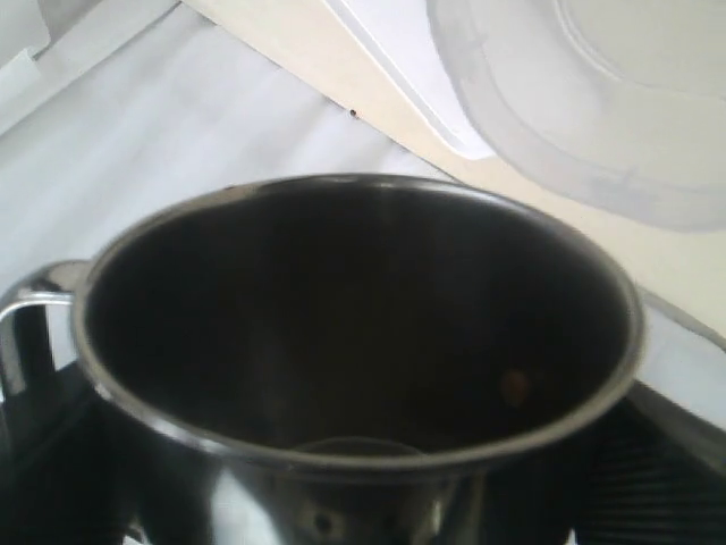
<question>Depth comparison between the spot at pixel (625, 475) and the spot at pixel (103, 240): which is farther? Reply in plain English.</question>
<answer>That's the spot at pixel (103, 240).</answer>
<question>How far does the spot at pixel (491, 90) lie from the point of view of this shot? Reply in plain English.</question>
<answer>The depth is 5.9 inches.</answer>
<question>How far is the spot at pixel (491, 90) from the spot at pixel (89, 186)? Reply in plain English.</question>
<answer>~25.1 inches</answer>
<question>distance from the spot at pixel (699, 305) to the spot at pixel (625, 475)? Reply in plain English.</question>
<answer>Roughly 17.8 inches in a straight line.</answer>
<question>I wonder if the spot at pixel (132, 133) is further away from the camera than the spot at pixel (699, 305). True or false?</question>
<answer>true</answer>
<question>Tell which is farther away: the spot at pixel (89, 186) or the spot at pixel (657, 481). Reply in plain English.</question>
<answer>It would be the spot at pixel (89, 186).</answer>
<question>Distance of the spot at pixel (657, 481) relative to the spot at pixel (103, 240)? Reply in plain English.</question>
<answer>My estimate is 26.1 inches.</answer>
